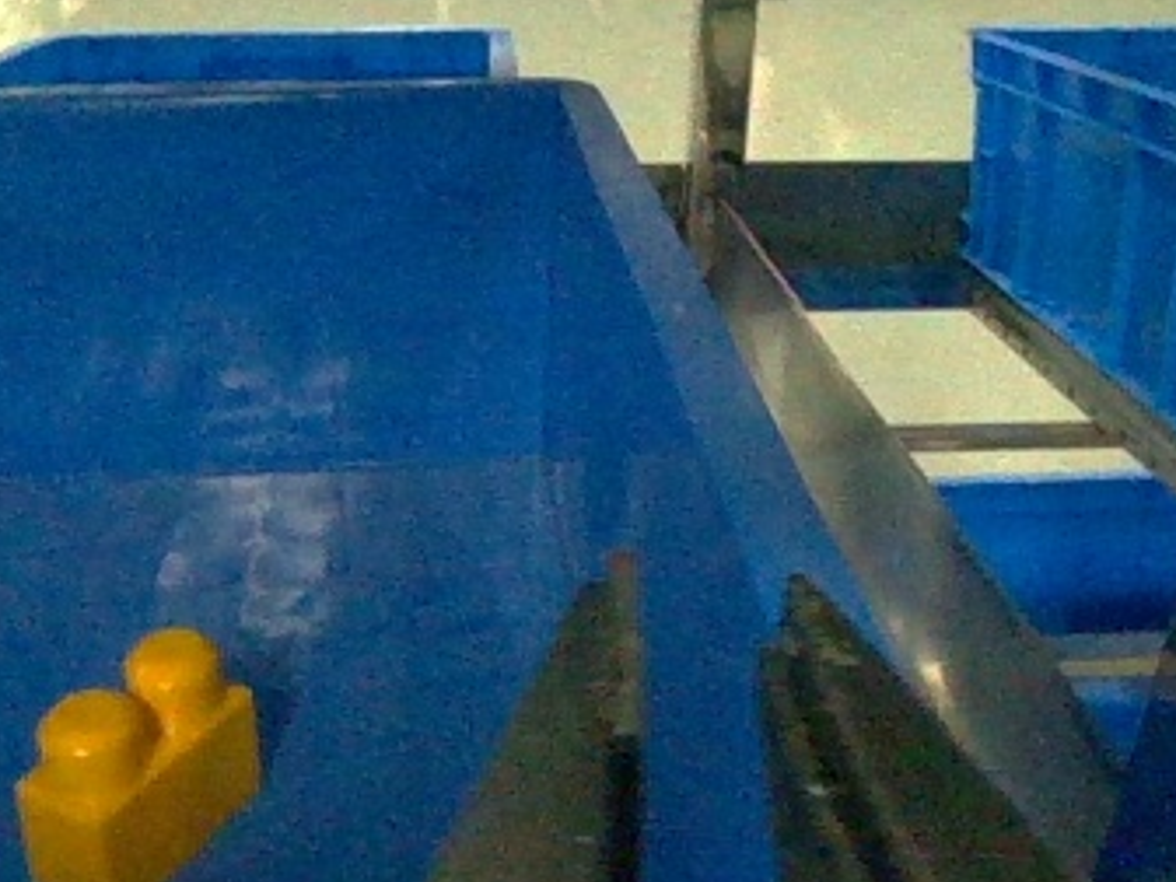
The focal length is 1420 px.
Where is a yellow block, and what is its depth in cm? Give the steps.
Location: (141, 771)
Opposite edges: (32, 872), (225, 679)
Size in the image = sqrt((225 - 32)^2 + (872 - 679)^2) = 273 px
True size: about 7.1 cm
Distance = focal length * true size / size in the image = 1420 * 7.1 / 273 = 36.9 cm
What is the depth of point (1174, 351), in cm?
70.8
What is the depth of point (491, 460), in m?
0.606
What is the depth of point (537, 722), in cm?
8.1
